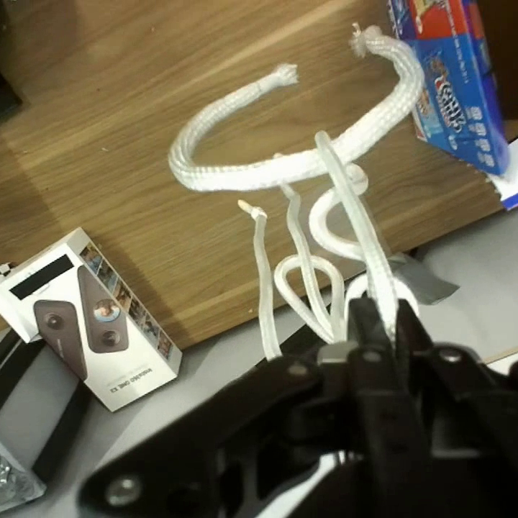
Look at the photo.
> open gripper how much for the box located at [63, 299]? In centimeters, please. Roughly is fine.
12 centimetres
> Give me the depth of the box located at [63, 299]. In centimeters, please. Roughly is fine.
67 centimetres
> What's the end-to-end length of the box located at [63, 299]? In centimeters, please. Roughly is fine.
24 centimetres
